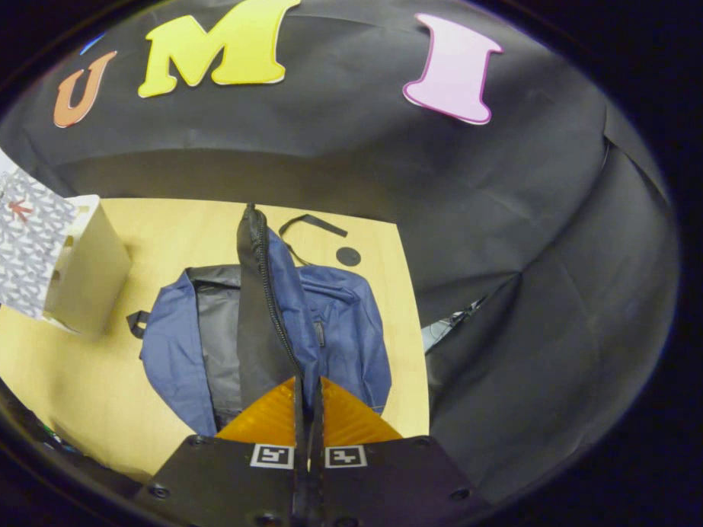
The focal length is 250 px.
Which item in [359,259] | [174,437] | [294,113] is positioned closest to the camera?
[174,437]

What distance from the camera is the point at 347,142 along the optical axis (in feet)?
1.460

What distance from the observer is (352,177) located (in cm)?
52.4

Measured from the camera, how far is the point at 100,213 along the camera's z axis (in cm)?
26.2

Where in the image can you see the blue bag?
(334,336)

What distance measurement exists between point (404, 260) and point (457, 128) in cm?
36.7

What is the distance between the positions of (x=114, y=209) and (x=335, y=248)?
67.6 cm

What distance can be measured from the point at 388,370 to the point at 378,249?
0.330 m

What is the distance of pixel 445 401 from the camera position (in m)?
0.812

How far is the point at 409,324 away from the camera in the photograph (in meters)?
0.490

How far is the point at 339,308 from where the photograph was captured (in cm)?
39.8

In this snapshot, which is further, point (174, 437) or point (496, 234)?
point (496, 234)

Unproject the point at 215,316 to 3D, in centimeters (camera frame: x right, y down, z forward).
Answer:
(-22.2, 9.6, 36.2)

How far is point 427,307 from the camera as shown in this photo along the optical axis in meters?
0.924

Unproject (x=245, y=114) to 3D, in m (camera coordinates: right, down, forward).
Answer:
(-0.185, -0.345, 0.383)

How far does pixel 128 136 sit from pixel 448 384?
4.598 feet

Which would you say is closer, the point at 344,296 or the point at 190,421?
the point at 190,421

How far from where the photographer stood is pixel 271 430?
7.6cm
